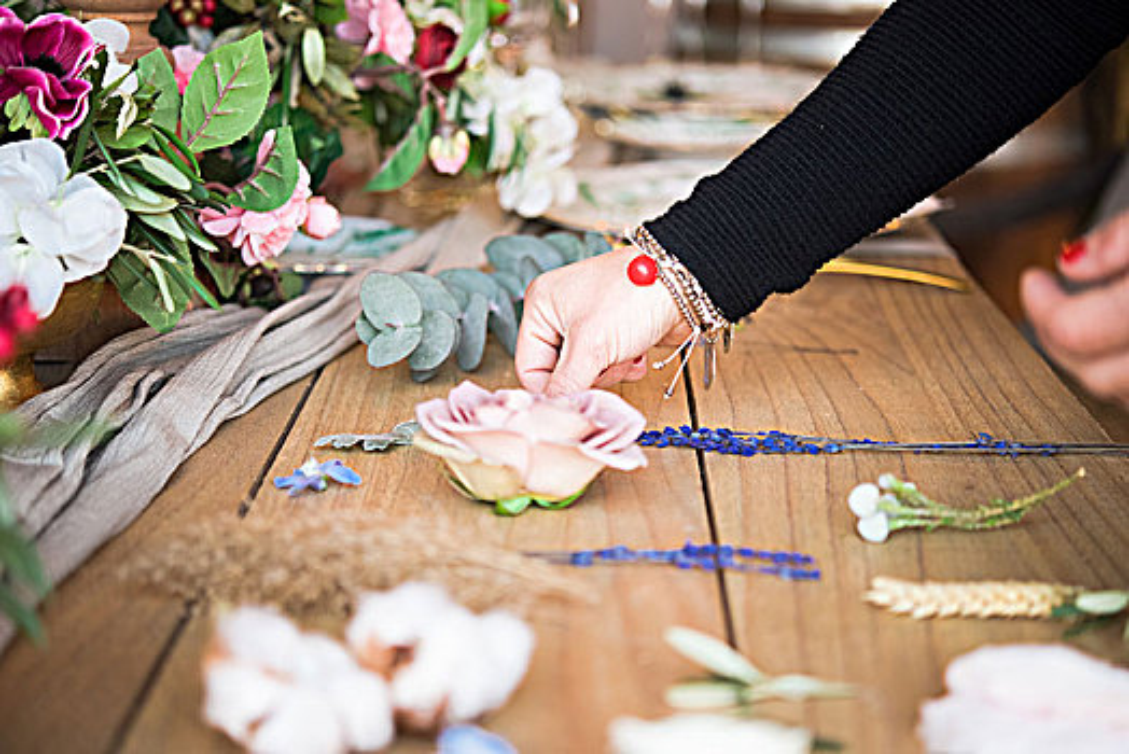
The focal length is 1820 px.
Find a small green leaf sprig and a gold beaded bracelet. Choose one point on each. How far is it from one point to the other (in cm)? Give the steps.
Small green leaf sprig: pixel (460, 304), depth ~ 84.1 cm
Gold beaded bracelet: pixel (688, 306), depth ~ 76.5 cm
Gap across the image ~ 10.1 cm
Depth gap = 84.1 - 76.5 = 7.6 cm
Total distance = sqrt(gap across the image**2 + depth gap**2) = sqrt(10.1**2 + 7.6**2) = 12.6 cm
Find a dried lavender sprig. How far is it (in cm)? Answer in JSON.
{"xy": [694, 559], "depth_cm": 64.4}
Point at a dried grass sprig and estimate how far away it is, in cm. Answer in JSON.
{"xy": [341, 563], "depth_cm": 60.7}
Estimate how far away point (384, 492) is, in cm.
69.3
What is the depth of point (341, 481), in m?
0.696
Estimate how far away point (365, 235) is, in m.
1.023
